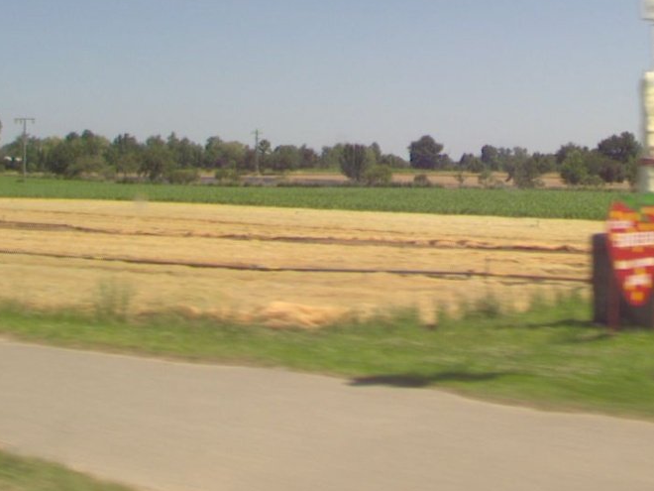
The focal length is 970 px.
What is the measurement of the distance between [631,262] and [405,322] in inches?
119

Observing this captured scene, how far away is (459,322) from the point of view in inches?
481

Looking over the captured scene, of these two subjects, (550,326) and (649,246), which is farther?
(550,326)

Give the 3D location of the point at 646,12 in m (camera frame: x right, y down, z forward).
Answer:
(2.21, -1.53, 6.39)

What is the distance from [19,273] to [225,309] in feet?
35.3

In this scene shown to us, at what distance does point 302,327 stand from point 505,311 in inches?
121

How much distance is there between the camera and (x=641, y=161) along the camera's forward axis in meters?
11.4

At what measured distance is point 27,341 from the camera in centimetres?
999

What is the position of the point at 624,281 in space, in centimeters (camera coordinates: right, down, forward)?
(321, 38, 1023)

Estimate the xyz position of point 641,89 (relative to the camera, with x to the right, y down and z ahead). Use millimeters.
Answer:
(3817, -1791, 11343)

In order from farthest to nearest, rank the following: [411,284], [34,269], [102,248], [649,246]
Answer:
[102,248] → [34,269] → [411,284] → [649,246]

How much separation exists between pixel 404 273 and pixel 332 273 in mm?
1567

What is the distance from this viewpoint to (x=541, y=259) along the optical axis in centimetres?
2614

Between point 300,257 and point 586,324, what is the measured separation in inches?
604

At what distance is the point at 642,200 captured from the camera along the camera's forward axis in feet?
33.8

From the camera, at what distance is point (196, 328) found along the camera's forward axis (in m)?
11.1

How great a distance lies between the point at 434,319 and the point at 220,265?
12.5m

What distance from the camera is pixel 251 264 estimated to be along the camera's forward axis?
81.0 feet

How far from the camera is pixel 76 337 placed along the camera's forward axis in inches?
392

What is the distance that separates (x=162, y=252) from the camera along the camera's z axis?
28445 mm

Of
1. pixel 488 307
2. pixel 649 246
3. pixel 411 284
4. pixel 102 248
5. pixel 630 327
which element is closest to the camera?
pixel 649 246

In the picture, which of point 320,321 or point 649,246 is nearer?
point 649,246

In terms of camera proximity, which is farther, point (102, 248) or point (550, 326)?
point (102, 248)
